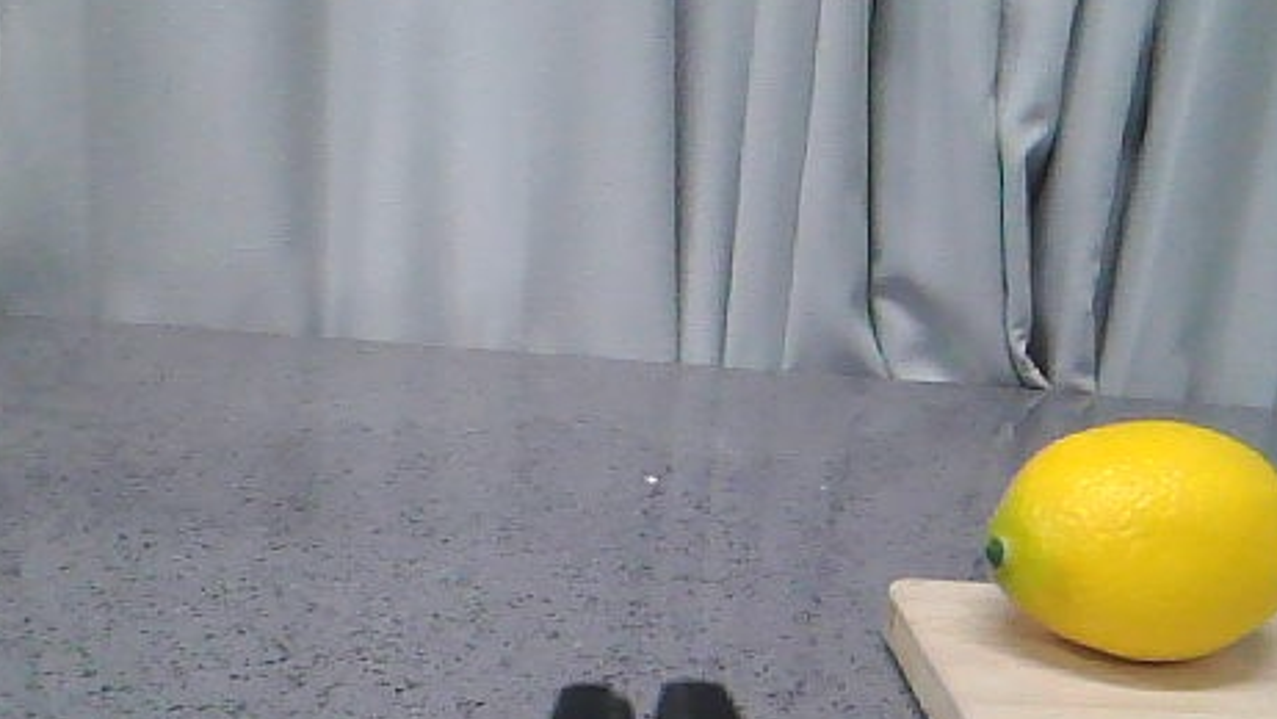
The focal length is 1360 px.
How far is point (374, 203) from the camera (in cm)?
74.1
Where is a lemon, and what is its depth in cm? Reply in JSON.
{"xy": [1145, 537], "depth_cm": 35.0}
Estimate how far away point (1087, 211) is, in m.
0.722
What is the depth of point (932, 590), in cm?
41.7
